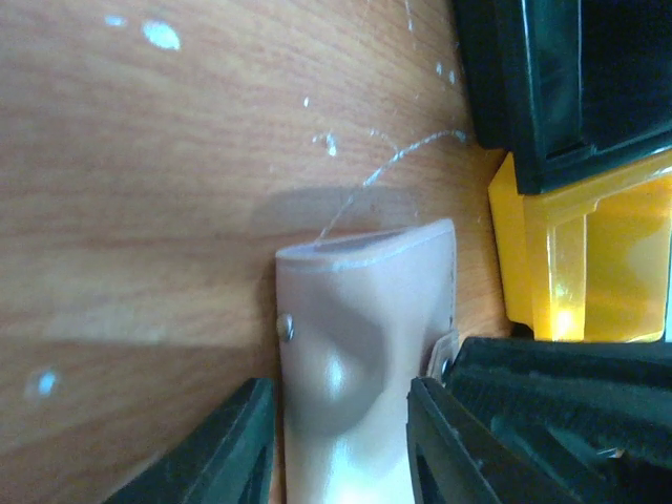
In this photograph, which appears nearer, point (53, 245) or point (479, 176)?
point (53, 245)

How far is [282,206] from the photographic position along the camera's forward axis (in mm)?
98

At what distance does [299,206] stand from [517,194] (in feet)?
0.410

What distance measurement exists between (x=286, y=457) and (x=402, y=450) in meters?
0.037

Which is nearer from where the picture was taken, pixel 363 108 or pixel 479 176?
pixel 363 108

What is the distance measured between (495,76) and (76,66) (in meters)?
0.144

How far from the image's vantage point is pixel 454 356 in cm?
13.9

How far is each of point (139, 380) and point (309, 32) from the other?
0.282ft

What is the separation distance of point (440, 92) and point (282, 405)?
0.126m

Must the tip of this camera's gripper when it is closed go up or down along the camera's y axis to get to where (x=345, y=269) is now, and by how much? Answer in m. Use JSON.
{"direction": "up", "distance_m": 0.031}

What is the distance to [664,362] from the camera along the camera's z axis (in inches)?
4.29

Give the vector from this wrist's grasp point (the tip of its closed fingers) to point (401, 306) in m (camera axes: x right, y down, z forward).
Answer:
(0.017, -0.021, 0.014)

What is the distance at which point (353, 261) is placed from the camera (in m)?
0.092

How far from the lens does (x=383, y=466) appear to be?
112 millimetres

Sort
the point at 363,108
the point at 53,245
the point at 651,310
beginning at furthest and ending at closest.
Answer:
1. the point at 651,310
2. the point at 363,108
3. the point at 53,245

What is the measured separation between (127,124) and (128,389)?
0.151ft

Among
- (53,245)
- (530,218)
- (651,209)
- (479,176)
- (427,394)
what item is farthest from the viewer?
(651,209)

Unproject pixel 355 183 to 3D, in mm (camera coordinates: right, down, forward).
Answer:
(7, -20, 120)

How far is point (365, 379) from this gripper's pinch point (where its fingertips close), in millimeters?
10

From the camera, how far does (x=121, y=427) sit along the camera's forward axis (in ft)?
0.237

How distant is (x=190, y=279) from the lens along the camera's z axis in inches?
3.16

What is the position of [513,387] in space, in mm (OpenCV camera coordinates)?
(47, 35, 106)

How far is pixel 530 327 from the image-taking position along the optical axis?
239mm

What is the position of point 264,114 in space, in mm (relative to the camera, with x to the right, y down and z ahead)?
(-15, -31, 91)

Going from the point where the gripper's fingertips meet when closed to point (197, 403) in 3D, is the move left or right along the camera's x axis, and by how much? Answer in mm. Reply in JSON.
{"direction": "left", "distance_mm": 29}

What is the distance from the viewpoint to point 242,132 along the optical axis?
0.087 metres

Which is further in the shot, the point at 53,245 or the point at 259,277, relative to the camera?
the point at 259,277
